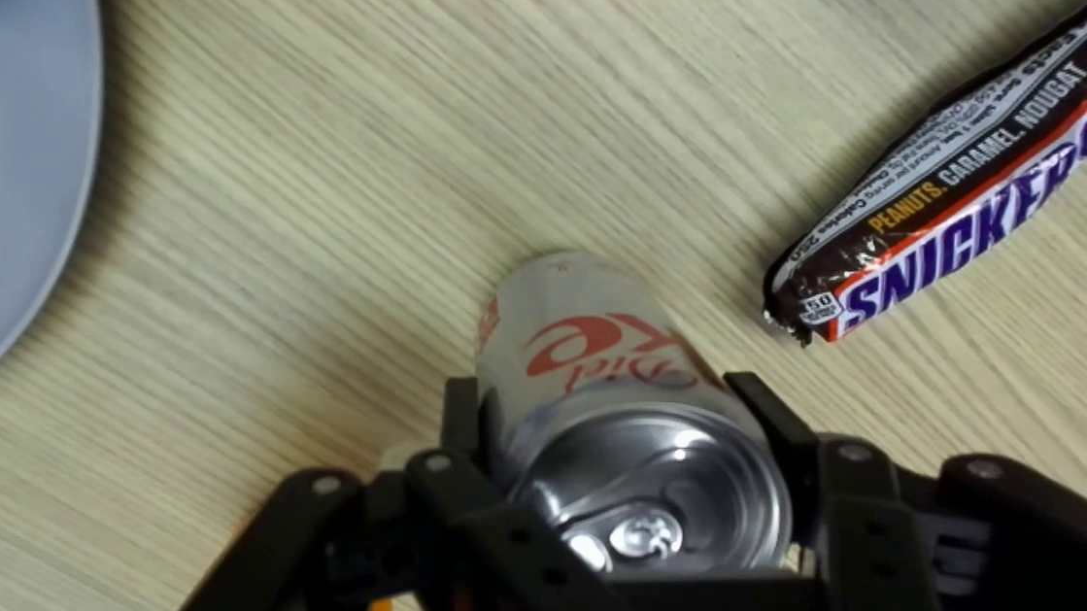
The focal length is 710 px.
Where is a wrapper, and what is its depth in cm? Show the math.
Pixel: (940, 211)
Opposite edges: (904, 134), (992, 245)
Size in the image = √((992 − 904)² + (245 − 134)²) = 142 px
Real size ≈ 3.8 cm
Depth = focal length × real size ÷ size in the image = 710 × 3.8 ÷ 142 = 19.0 cm
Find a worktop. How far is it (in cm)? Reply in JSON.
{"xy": [280, 191], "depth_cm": 21.1}
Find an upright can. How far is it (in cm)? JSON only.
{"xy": [582, 337], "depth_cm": 15.1}
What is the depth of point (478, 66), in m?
0.198
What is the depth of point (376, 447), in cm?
24.1
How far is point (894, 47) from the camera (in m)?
0.195
